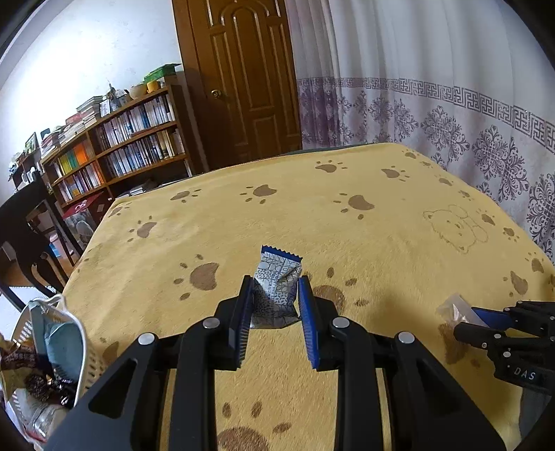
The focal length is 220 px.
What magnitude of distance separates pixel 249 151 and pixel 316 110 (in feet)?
2.152

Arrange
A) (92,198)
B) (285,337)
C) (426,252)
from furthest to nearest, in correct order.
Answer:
(92,198), (426,252), (285,337)

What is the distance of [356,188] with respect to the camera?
0.354m

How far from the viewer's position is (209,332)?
7.2 cm

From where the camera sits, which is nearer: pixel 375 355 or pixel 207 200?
pixel 375 355

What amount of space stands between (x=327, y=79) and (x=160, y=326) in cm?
133.8

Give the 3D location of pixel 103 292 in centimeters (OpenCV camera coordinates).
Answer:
(-24.5, 9.3, 22.1)

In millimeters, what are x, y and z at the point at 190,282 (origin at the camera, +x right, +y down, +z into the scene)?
(-102, 67, 235)

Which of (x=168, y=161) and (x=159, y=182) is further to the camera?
(x=159, y=182)

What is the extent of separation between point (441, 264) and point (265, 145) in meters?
1.600

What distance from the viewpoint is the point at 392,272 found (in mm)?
211

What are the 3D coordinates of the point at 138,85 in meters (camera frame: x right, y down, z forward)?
(-0.955, -0.976, 1.024)

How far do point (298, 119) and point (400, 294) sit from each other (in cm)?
161.2

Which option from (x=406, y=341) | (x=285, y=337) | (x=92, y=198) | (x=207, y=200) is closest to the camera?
(x=406, y=341)

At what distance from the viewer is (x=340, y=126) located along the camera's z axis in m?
1.083

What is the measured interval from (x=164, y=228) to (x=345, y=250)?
0.277 meters

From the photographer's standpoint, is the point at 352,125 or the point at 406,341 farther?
the point at 352,125

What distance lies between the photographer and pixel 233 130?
60.32 inches

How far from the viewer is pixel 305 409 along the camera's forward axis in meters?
0.120

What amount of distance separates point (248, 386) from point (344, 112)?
1.131m

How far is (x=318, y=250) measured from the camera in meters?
0.255

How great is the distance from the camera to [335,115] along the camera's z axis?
1.139 m

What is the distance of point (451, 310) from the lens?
156 millimetres
